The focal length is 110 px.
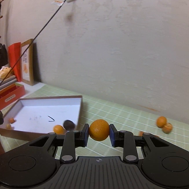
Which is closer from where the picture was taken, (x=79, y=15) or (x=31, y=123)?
(x=31, y=123)

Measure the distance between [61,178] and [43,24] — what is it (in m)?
0.761

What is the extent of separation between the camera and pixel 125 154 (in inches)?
2.36

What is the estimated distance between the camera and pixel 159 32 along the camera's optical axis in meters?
0.271

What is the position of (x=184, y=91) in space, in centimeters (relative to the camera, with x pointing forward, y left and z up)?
(29.4, -32.1, 1.5)

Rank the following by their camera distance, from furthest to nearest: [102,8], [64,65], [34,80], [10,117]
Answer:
[34,80] → [64,65] → [10,117] → [102,8]

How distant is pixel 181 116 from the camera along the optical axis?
324 millimetres

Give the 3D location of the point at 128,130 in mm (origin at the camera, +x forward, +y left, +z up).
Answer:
(317, -108, -112)

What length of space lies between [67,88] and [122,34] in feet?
1.380

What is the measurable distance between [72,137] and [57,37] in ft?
1.930

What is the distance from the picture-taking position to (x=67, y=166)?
0.048m

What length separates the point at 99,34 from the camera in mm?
393

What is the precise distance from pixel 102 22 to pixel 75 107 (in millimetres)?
363

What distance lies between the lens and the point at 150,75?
35.4 cm

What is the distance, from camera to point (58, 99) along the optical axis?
446mm

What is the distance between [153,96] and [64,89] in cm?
45.5

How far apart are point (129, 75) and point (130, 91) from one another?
68 millimetres

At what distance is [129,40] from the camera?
13.47 inches

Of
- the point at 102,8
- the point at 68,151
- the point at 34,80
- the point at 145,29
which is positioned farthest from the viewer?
the point at 34,80

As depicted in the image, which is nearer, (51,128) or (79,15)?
(51,128)

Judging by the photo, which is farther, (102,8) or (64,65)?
(64,65)

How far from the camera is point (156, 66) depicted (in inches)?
12.81

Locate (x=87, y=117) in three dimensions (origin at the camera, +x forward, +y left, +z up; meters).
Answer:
(0.384, 0.025, -0.083)
